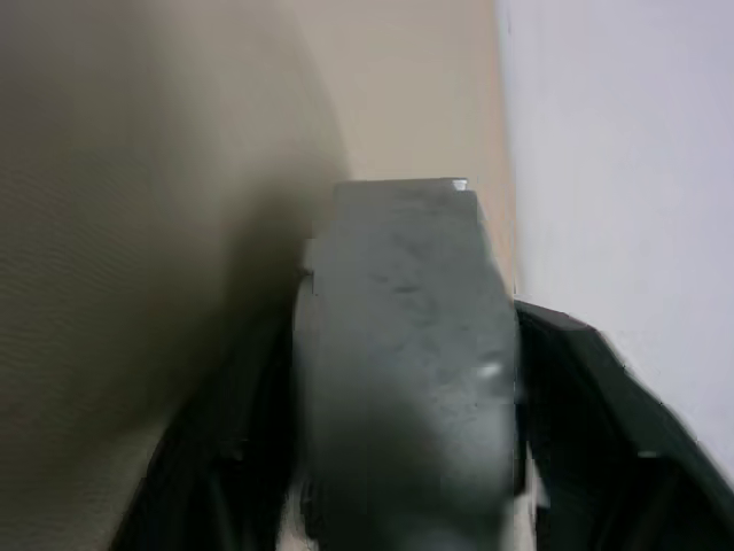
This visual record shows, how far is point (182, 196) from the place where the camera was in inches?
3.25

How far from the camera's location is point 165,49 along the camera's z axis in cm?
8.3

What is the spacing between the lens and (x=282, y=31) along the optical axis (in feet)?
0.37

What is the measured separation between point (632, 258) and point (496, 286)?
1.428ft

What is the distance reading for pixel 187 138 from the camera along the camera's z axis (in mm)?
85

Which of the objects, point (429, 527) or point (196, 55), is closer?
point (429, 527)

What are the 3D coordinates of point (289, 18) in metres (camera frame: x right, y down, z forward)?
(-0.020, -0.066, 0.115)

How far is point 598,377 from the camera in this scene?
0.218ft

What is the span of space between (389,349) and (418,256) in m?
0.02

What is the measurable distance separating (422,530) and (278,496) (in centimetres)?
2.3

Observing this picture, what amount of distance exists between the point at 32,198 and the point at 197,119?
35mm

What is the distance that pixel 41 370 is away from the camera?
63 millimetres

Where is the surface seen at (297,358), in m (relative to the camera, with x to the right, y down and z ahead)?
(-0.011, 0.013, 0.073)

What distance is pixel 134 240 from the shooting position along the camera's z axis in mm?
74

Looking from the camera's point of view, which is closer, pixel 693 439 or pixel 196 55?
pixel 693 439

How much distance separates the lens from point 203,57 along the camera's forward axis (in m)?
0.09

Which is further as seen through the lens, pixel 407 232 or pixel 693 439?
pixel 407 232

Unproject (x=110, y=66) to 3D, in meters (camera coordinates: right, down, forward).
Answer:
(-0.043, -0.035, 0.074)

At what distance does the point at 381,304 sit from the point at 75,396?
0.05 metres

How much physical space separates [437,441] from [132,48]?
83 mm

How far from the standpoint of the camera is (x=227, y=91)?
0.313 ft
